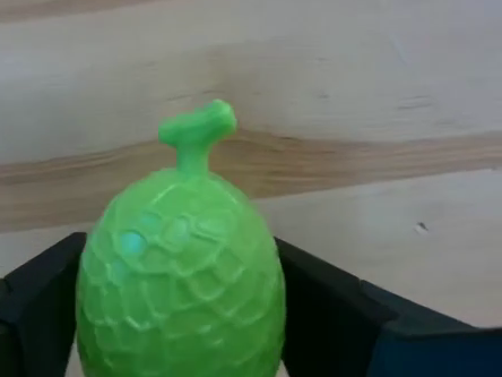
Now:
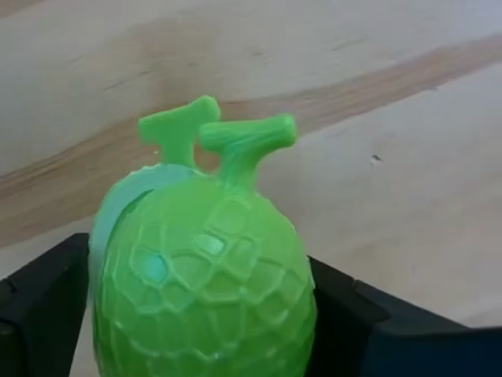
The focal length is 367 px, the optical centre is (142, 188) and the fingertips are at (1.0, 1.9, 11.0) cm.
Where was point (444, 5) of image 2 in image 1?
out of view
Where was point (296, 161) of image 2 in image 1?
[340, 211]
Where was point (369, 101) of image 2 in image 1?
[426, 166]
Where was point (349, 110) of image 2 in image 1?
[405, 171]
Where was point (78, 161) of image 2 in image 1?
[128, 161]
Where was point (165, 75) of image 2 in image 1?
[229, 98]
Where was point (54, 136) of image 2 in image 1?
[110, 134]
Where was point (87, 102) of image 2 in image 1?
[149, 108]
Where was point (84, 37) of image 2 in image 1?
[161, 47]
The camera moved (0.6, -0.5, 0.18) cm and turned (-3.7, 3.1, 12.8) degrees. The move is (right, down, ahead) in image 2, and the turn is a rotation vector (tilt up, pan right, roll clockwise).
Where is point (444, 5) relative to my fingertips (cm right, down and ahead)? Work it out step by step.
Same point in image 1: out of view, so can't triangulate
Estimated depth ~ 10.3 cm
Right of the camera = (x - centre x) * depth / focal length = (444 - 142) * 10.3 / 367 = 8.5 cm
Down from the camera = (y - centre y) * depth / focal length = (5 - 188) * 10.3 / 367 = -5.1 cm
Offset = (right, down, depth) - fingertips = (8.5, -5.1, 10.3) - (1.0, 1.9, 11.0) = (7.5, -7.0, -0.7) cm
If I closed now, would that point be between the fingertips? no
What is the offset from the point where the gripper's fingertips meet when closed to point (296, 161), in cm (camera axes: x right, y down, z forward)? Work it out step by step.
Same point in image 1: (340, 211)
Lens distortion: small
Without the rotation = (340, 211) rotated by (3.7, -3.1, -12.8) degrees = (313, 146)
Shift in x = 313 - 296 = 17 px
Pixels from centre = 313 - 142 = 171 px
Depth = (focal length * move right - pixels from centre * move ahead) / shift = (367 * 0.6 - 171 * 0.18) / 17 = (220.2 - 30.78) / 17 = 189.42 / 17 = 11.1 cm
Right of the camera = (x - centre x) * depth / focal length = (296 - 142) * 11.1 / 367 = 4.7 cm
Down from the camera = (y - centre y) * depth / focal length = (161 - 188) * 11.1 / 367 = -0.8 cm
Offset = (right, down, depth) - fingertips = (4.7, -0.8, 11.1) - (1.0, 1.9, 11.0) = (3.7, -2.7, 0.1) cm
If I closed now, would that point be between the fingertips? no
